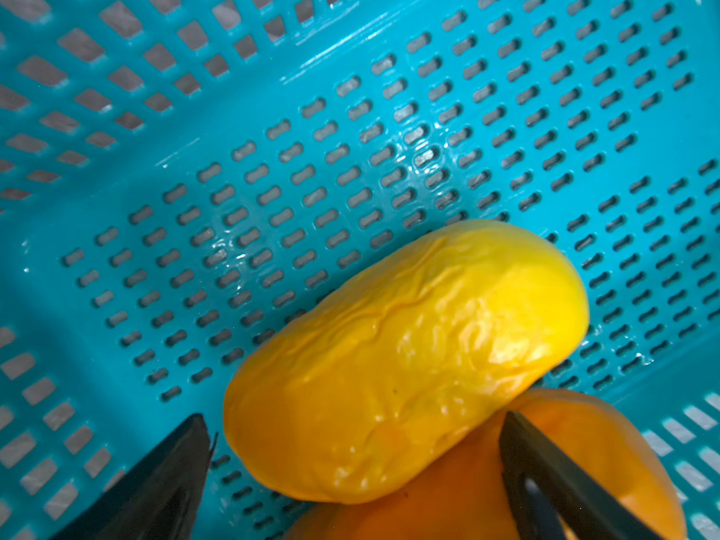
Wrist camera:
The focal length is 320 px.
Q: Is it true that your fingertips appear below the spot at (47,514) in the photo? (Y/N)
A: N
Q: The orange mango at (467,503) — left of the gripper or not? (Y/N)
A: N
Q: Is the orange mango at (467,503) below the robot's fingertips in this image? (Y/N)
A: Y
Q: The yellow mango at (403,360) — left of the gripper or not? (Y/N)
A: N
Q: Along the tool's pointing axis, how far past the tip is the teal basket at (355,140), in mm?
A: roughly 64 millimetres
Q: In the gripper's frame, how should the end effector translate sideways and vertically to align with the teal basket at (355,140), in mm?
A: left: 1 millimetre, up: 67 millimetres
